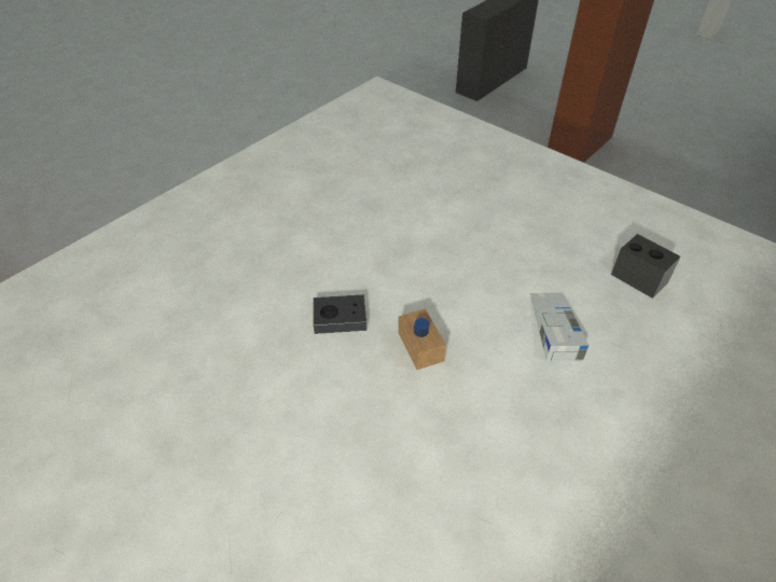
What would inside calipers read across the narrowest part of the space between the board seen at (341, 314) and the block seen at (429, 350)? ~0.044 m
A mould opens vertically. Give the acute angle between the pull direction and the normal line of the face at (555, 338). ~14 deg
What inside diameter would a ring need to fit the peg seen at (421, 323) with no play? ~0.020 m
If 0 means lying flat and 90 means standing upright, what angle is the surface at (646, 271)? ~90 deg
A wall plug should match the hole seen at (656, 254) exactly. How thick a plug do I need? ~0.021 m
